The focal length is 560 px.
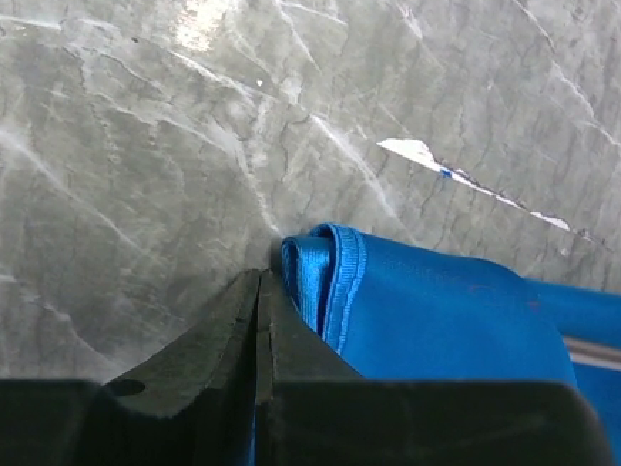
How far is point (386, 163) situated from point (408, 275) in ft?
0.105

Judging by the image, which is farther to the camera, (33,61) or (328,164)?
(328,164)

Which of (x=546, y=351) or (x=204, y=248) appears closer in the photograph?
(x=204, y=248)

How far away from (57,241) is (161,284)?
0.027 meters

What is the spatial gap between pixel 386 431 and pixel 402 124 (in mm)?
133

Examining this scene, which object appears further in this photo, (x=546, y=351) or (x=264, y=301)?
(x=546, y=351)

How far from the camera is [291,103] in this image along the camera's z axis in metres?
0.141

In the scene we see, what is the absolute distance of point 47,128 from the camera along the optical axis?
4.64 inches

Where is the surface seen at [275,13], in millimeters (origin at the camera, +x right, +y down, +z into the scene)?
(-8, -53, 132)

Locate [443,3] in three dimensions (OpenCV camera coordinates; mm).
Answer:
(36, -62, 151)

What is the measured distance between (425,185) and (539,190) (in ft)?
0.153

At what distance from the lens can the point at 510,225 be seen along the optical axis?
18.7 cm

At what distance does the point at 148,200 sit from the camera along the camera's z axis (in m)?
0.132

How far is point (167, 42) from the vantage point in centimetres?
12.3

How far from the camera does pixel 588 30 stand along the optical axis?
6.92 inches

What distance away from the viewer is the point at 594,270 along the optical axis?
213 mm

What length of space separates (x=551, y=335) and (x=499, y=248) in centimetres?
3.1

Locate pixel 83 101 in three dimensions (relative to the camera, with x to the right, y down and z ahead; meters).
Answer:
(-0.050, -0.029, 0.119)

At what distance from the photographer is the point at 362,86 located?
0.486 feet

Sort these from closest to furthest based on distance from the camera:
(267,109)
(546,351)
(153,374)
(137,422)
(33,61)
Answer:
(137,422)
(153,374)
(33,61)
(267,109)
(546,351)

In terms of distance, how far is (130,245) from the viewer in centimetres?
13.4

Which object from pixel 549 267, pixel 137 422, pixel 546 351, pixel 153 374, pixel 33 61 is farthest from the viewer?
pixel 549 267

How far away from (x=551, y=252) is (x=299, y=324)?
0.421 ft
